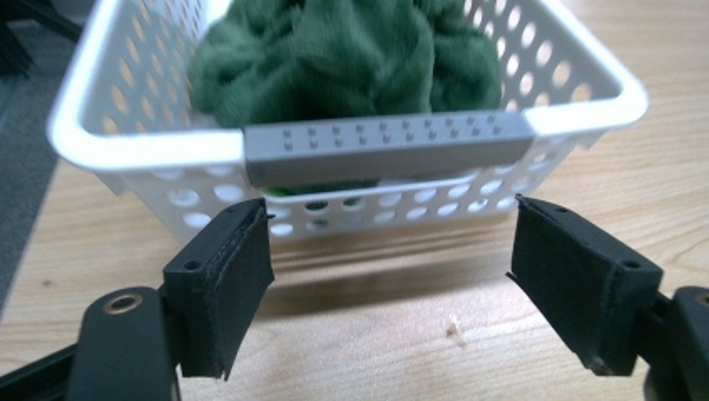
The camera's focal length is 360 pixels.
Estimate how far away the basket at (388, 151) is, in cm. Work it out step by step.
Real size ≈ 16.4 cm
Edges: (49, 121), (634, 121)
Size in the image = 634 − 49 = 585 px
Depth = focal length × real size / size in the image = 360 × 16.4 / 585 = 10.1 cm
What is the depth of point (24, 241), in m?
0.774
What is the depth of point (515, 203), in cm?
16.6
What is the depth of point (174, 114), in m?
0.164
